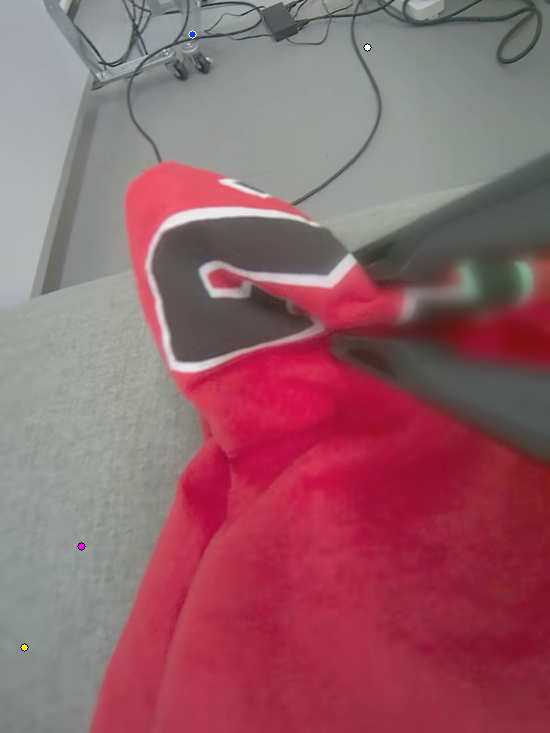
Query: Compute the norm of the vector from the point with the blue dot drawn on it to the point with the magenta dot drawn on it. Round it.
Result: 108 centimetres
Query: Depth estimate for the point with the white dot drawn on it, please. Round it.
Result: 71 centimetres
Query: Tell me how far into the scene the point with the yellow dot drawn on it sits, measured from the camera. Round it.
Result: 18 centimetres
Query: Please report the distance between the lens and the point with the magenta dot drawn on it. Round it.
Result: 19 centimetres
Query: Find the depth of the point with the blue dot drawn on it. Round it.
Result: 80 centimetres
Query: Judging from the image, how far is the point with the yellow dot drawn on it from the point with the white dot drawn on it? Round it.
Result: 100 centimetres
